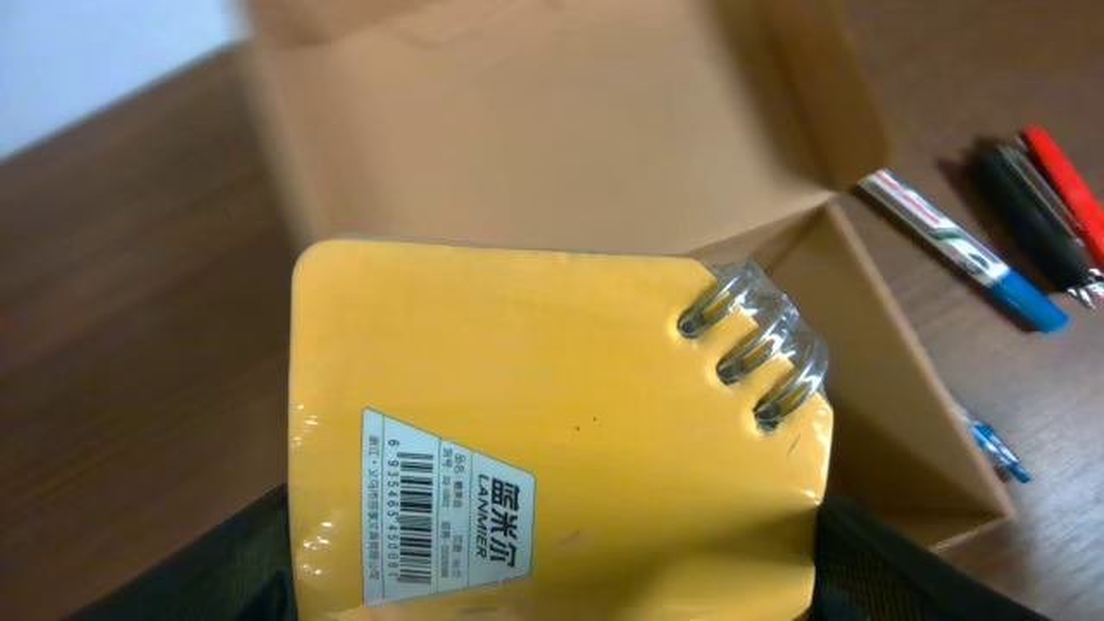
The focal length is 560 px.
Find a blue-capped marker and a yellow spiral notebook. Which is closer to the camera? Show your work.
Blue-capped marker: pixel (1022, 299), depth: about 30.1 cm
Yellow spiral notebook: pixel (561, 428), depth: about 7.9 cm
Comparison: 7.9 < 30.1
Closer: yellow spiral notebook
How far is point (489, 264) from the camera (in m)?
0.08
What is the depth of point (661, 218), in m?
0.23
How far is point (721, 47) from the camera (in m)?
0.23
